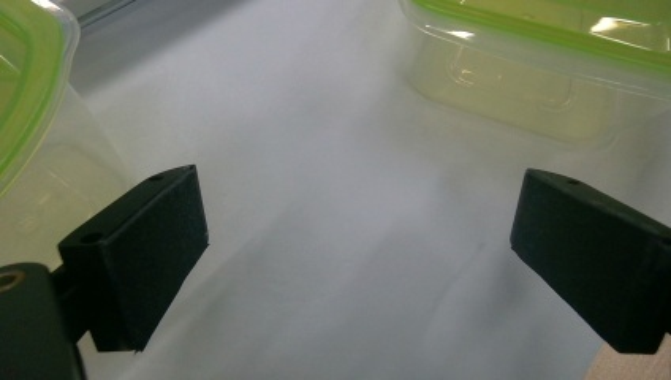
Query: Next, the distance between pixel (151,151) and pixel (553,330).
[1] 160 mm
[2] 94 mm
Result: [1]
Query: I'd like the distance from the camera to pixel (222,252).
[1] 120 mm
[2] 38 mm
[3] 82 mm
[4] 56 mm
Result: [1]
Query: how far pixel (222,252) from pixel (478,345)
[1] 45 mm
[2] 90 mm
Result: [2]
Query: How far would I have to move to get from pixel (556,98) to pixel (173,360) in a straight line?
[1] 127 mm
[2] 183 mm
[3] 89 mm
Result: [2]
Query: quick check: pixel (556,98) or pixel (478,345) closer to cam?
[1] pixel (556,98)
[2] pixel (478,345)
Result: [2]
